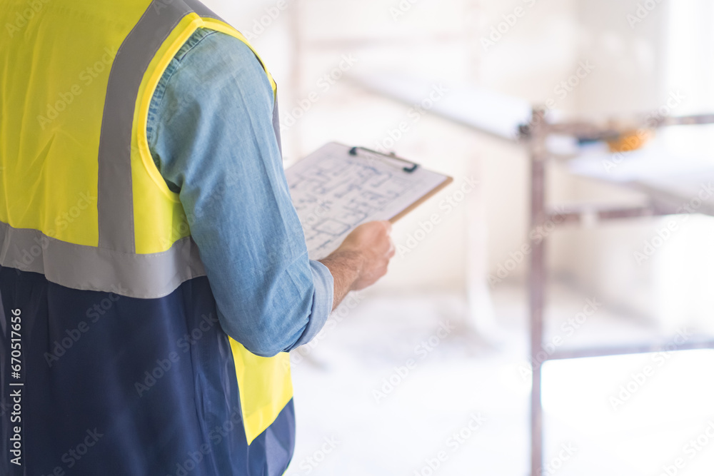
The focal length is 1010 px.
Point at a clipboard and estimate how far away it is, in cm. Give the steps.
Position in the image: (354, 192)
Opposite edges: (293, 203), (451, 178)
Size in the image = √((451 - 293)² + (203 - 178)²) = 160 px
Real size ≈ 21.9 cm
Distance from the camera = focal length × real size / size in the image = 1010 × 21.9 / 160 = 138.2 cm
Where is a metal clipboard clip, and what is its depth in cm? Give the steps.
Position in the image: (388, 155)
Opposite edges: (350, 148), (418, 168)
Size in the image = √((418 - 350)² + (168 - 148)²) = 71 px
Real size ≈ 9.6 cm
Distance from the camera = focal length × real size / size in the image = 1010 × 9.6 / 71 = 136.6 cm
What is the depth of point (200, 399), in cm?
112.9
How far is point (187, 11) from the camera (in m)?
1.027
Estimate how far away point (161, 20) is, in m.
1.023
